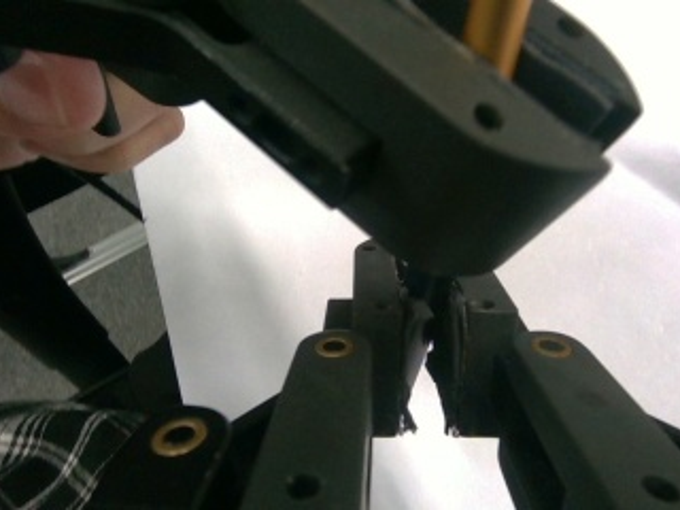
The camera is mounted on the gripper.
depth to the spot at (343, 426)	3 in
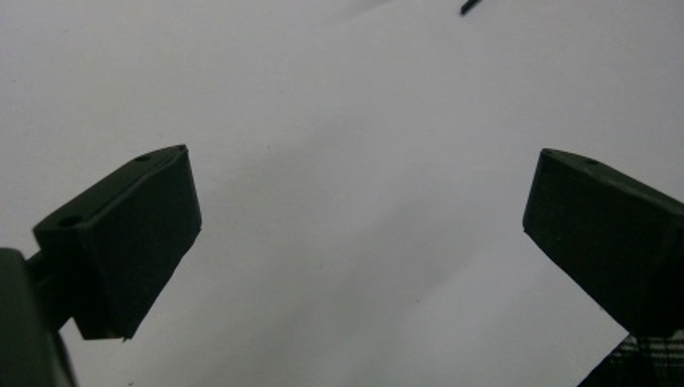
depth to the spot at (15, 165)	7 in
